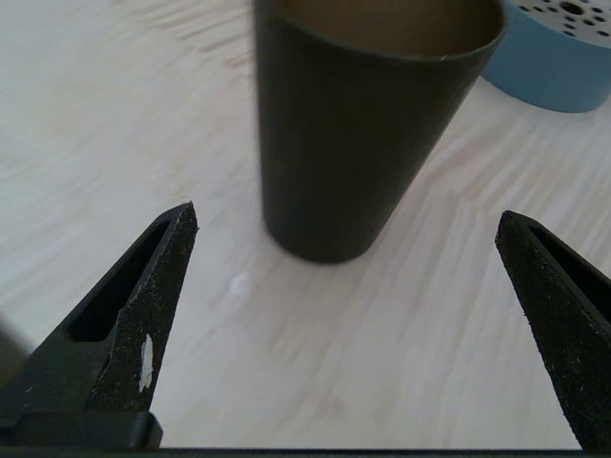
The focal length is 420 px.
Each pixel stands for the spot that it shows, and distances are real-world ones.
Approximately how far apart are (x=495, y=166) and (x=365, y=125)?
0.166 meters

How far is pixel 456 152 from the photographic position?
264mm

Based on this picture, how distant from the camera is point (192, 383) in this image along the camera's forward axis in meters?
0.161

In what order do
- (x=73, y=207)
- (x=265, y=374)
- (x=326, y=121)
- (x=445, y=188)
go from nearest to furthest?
(x=326, y=121), (x=265, y=374), (x=73, y=207), (x=445, y=188)

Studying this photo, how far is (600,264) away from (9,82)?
1.170ft

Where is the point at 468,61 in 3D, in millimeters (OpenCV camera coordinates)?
(45, -46, 115)

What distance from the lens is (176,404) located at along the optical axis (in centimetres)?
15.6

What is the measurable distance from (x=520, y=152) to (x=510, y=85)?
0.219ft

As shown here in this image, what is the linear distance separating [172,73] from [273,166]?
156mm

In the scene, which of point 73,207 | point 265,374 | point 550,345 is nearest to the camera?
point 550,345

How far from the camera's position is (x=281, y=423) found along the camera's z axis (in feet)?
0.512

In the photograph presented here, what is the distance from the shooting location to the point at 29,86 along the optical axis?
251mm

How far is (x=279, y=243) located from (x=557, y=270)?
12.8 centimetres

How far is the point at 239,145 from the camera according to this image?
0.242 metres

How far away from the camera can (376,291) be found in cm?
19.6

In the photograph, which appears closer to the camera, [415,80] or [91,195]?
[415,80]

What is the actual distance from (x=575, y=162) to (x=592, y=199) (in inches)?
1.28

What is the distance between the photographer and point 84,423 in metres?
0.064

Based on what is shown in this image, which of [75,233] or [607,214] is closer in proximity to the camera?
[75,233]

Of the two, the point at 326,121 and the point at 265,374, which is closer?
the point at 326,121

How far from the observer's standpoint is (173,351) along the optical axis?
0.167m

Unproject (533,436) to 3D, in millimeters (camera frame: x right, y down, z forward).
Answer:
(92, 83, 164)

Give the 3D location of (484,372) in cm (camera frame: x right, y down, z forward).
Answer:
(7.8, 6.2, 17.8)
